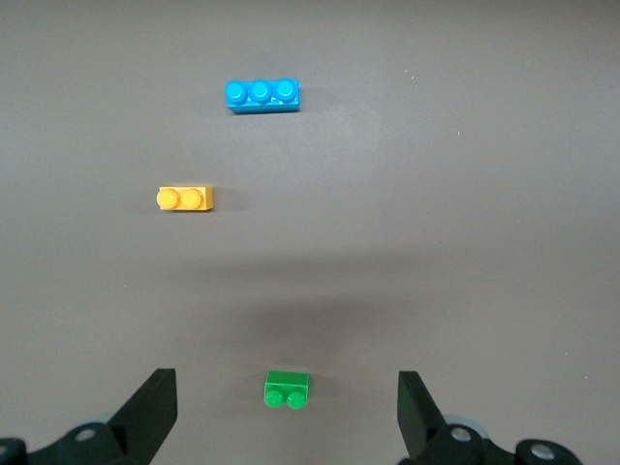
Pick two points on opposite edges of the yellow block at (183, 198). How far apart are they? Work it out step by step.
True size ≈ 7.1 cm
Opposite edges: (157, 198), (212, 198)
Apparent size = 212 - 157 = 55 px
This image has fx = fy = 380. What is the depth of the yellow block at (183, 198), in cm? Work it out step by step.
Distance from the camera = focal length × true size / apparent size = 380 × 7.1 / 55 = 49.1 cm
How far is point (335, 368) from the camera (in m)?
0.583
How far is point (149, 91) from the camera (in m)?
0.520
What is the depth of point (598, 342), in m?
0.582
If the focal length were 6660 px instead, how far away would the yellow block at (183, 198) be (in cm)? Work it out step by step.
Distance from the camera = focal length × true size / apparent size = 6660 × 7.1 / 55 = 859.7 cm
